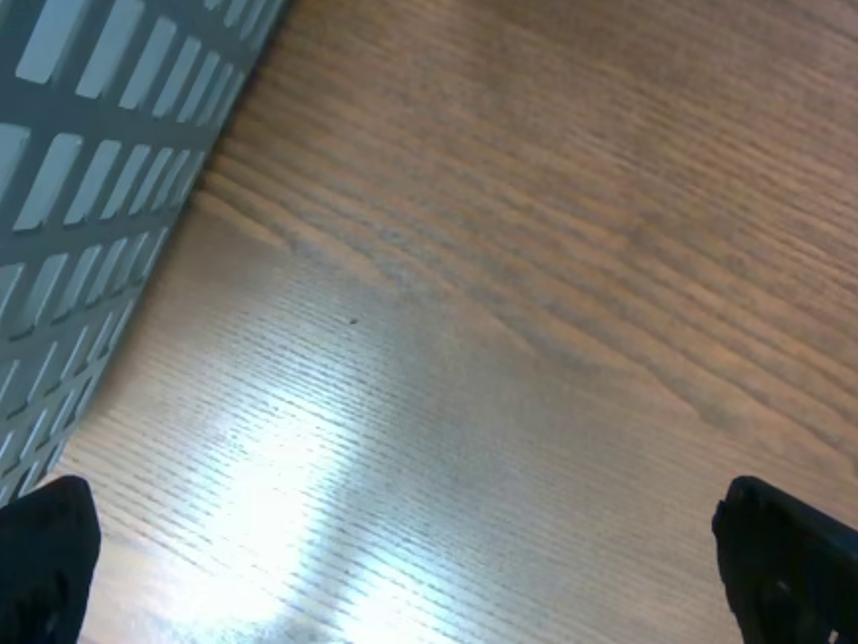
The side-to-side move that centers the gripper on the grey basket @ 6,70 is 76 mm left.
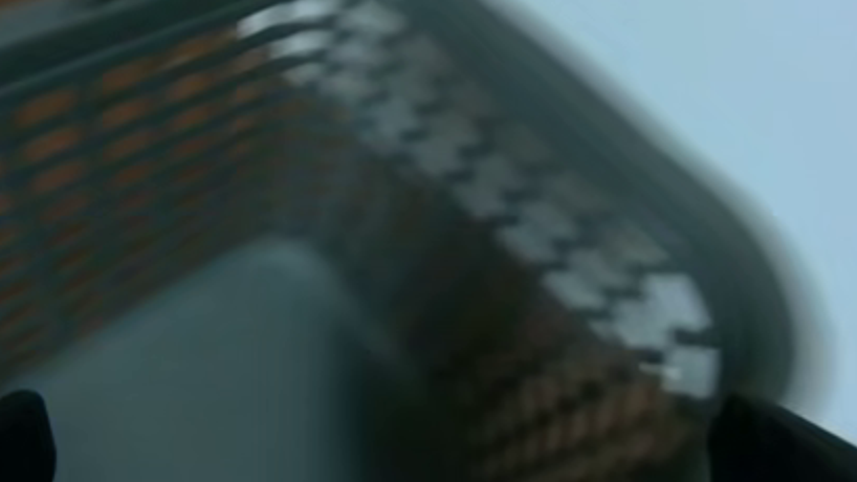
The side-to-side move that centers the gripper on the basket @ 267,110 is 63 mm left.
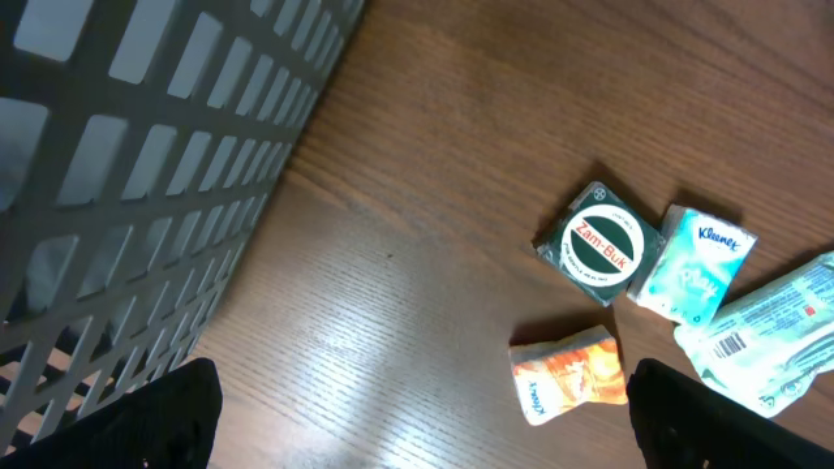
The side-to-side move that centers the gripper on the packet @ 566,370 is 100 mm right.
